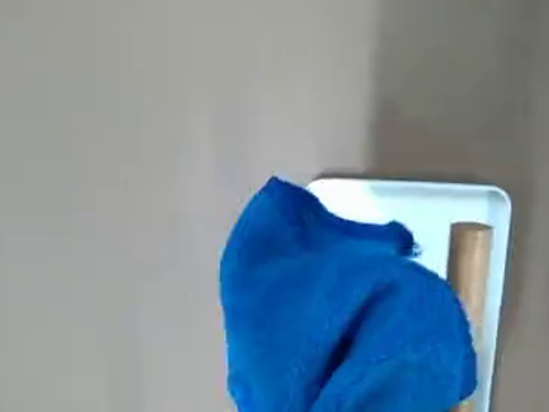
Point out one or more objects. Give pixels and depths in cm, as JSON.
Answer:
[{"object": "bright blue rag", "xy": [334, 334], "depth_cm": 14.2}]

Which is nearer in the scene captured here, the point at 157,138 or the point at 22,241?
the point at 157,138

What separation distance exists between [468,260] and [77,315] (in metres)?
0.23

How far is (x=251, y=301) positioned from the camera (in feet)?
0.52

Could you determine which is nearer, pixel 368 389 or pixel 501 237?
pixel 368 389

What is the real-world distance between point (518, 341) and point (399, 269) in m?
0.18

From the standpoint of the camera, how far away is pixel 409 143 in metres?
0.29

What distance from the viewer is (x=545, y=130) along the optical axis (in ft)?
0.89

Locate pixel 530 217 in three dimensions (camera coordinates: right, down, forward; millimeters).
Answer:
(129, 6, 279)

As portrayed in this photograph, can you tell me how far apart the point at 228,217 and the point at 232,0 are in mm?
110

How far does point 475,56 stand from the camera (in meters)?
0.27

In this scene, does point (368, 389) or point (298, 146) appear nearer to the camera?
point (368, 389)

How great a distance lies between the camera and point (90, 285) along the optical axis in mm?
347

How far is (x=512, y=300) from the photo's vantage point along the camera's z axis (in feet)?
0.94

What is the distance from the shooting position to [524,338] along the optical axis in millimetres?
290

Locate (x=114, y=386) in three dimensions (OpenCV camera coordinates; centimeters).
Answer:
(-9.9, 11.2, 35.7)

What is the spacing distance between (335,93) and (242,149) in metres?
0.06

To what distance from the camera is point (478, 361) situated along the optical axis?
0.29 m
